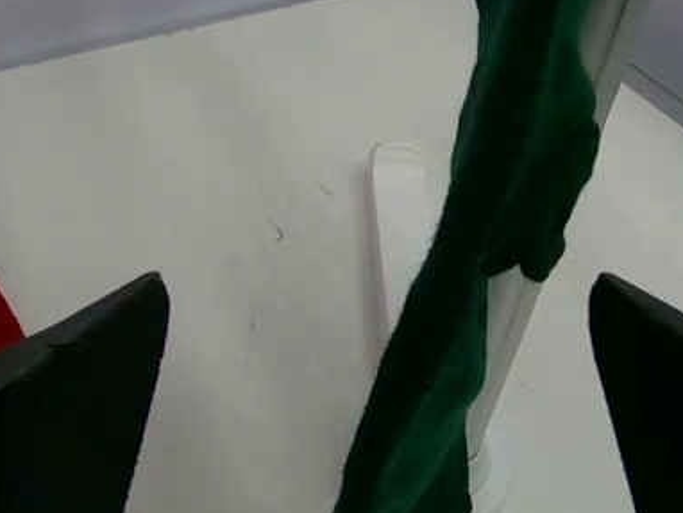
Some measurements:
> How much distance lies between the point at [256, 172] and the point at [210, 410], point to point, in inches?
Around 5.8 inches.
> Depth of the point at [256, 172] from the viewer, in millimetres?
Around 399 millimetres.
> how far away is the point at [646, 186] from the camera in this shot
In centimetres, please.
Around 41.9 centimetres.
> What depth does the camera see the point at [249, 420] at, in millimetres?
Around 300 millimetres.
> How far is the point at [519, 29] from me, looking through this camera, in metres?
Around 0.090 metres.
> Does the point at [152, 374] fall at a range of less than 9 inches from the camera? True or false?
True.
